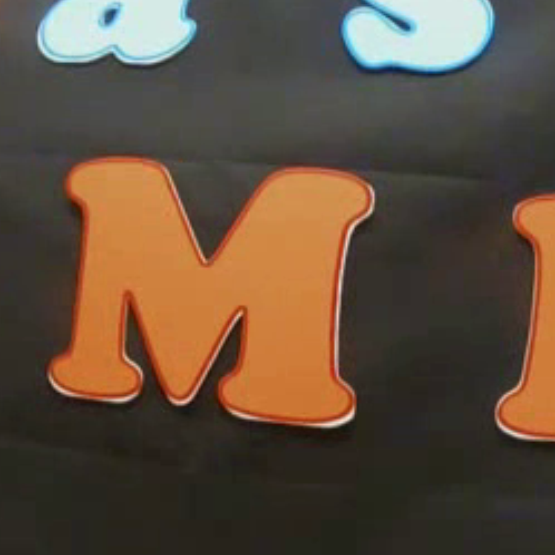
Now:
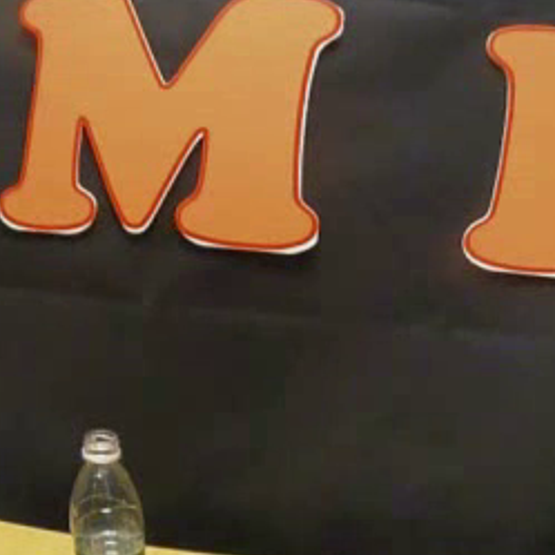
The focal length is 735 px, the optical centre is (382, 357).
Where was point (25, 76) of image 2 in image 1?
[72, 247]
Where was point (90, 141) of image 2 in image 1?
[135, 315]
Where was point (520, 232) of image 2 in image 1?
[551, 401]
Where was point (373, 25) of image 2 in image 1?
[402, 201]
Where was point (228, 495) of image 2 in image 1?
out of view
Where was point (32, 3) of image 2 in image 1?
[76, 174]
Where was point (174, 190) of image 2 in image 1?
[216, 366]
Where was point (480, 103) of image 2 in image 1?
[509, 275]
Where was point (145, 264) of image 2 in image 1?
[190, 433]
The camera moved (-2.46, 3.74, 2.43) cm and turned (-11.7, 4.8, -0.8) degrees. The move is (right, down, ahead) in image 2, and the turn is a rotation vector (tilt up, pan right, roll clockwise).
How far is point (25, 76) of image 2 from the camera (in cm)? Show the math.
In image 1: (72, 247)
Lens distortion: too large to triangulate
Depth by eye ≈ 61.5 cm
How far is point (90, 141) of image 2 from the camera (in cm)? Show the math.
In image 1: (135, 315)
Lens distortion: too large to triangulate
Depth by eye ≈ 63.6 cm
